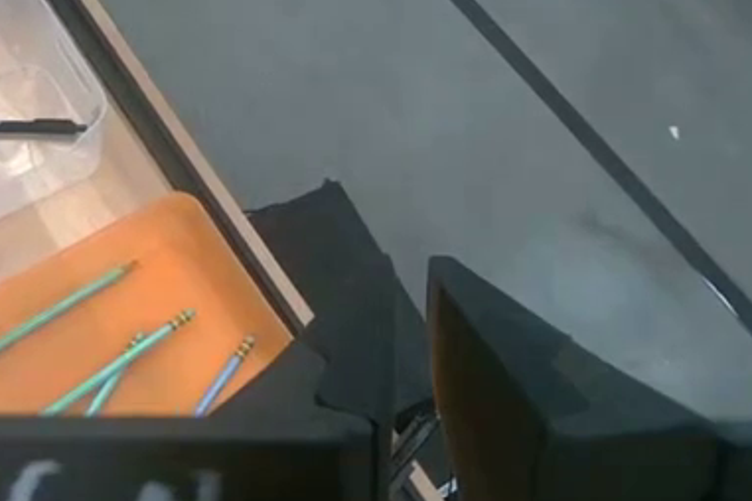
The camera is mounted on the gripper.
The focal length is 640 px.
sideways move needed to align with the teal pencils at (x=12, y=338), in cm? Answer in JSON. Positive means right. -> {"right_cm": -23.6}
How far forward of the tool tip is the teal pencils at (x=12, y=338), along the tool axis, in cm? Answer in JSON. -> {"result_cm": 28.1}
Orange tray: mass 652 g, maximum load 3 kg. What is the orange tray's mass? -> 652 g
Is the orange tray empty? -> No, it has pencils in it
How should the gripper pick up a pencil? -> Gently, across its middle
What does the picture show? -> A dark gripper is beside an orange tray of pencils and a clear container holding a dark pen-like object, with a grey surface to the right.
